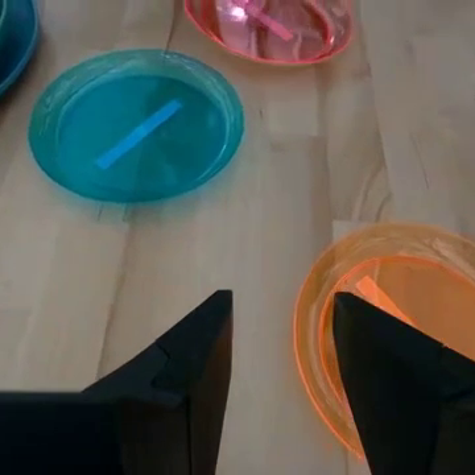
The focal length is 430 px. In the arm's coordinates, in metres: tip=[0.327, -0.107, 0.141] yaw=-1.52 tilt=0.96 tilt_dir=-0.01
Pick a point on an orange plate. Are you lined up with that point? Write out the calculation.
Orange plate: at (413, 268)
Spot straight below the gripper: (247, 429)
Error right in the image ≈ 0.107 m
Error up in the image ≈ 0.099 m
Image right, in the arm's axes = (cos(yaw), sin(yaw)) = (cos(-1.52), sin(-1.52)) = (0.051, -0.999)
Image up, in the arm's axes = (-sin(yaw), cos(yaw)) = (0.999, 0.051)
Move = error right · image right + error up · image up = 0.107 · (0.051, -0.999) + 0.099 · (0.999, 0.051) = (0.104, -0.102) m
New position = tip + move = (0.327, -0.107) + (0.104, -0.102) = (0.431, -0.209) m
Distance to move = √(0.104² + (-0.102)²) = 0.146 m
Lined up (within 0.02 m)? 0.146 ≥ 0.02, so no
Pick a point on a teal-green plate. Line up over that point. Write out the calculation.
Teal-green plate: at (135, 131)
Spot straight below the gripper: (247, 429)
Error right in the image ≈ -0.089 m
Error up in the image ≈ 0.207 m
Image right, in the arm's axes = (cos(yaw), sin(yaw)) = (cos(-1.52), sin(-1.52)) = (0.051, -0.999)
Image up, in the arm's axes = (-sin(yaw), cos(yaw)) = (0.999, 0.051)
Move = error right · image right + error up · image up = -0.089 · (0.051, -0.999) + 0.207 · (0.999, 0.051) = (0.202, 0.099) m
New position = tip + move = (0.327, -0.107) + (0.202, 0.099) = (0.529, -0.008) m
Distance to move = √(0.202² + 0.099²) = 0.225 m
Lined up to begin with (within 0.02 m)? 0.225 ≥ 0.02, so no
